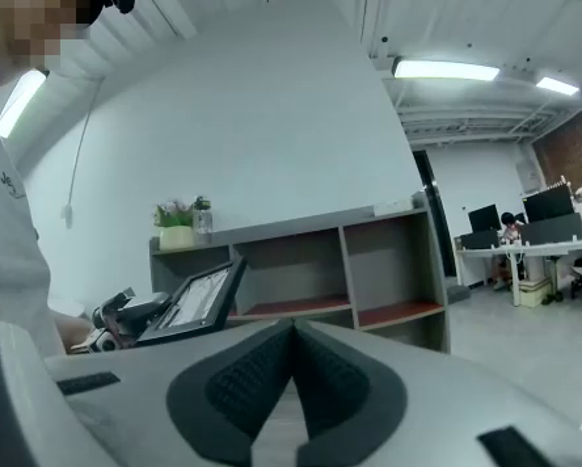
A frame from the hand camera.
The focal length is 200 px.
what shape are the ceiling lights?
long and rectangular
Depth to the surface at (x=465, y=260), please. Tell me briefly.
It's roughly 2747 mm from the lens.
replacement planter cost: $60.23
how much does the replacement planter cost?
the replacement planter costs $60.23.
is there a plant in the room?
yes, there's a potted plant on top of the shelf unit.
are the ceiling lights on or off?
switched on
